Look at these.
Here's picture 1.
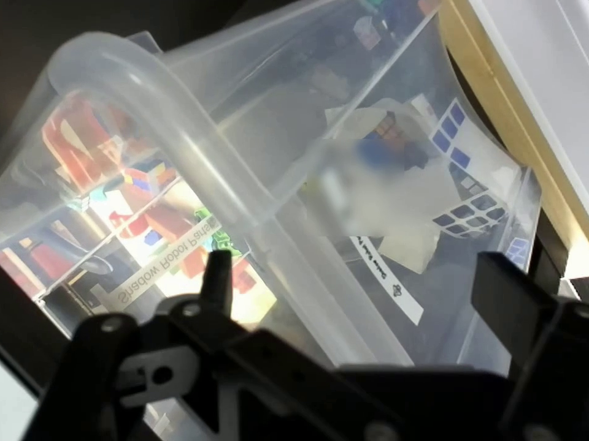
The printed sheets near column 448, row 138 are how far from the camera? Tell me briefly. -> About 34.7 centimeters.
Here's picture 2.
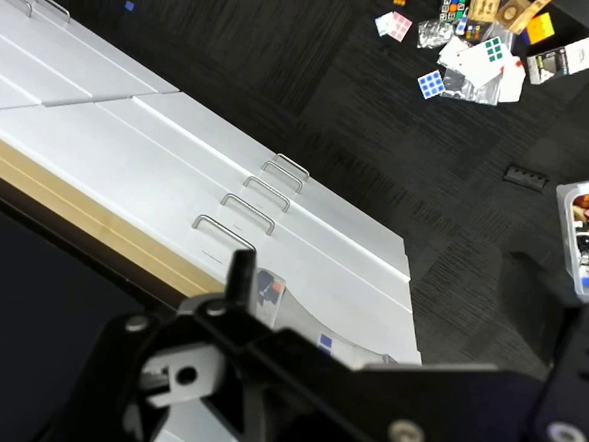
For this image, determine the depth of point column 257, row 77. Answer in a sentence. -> I'd estimate 137.4 centimeters.
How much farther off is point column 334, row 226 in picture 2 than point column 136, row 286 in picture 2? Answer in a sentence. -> The gap is 50.6 centimeters.
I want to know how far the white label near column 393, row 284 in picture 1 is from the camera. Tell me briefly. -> 23.5 centimeters, roughly.
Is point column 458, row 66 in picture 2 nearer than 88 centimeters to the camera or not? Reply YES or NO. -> NO
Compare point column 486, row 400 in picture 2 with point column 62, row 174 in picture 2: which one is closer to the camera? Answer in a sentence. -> The closer one is point column 486, row 400 in picture 2.
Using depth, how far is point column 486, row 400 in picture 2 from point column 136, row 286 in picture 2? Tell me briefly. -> About 54.3 centimeters apart.
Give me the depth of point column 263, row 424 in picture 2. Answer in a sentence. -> It's about 10.0 centimeters away.
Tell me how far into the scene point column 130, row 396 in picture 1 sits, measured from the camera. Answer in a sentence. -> I'd estimate 10.8 centimeters.
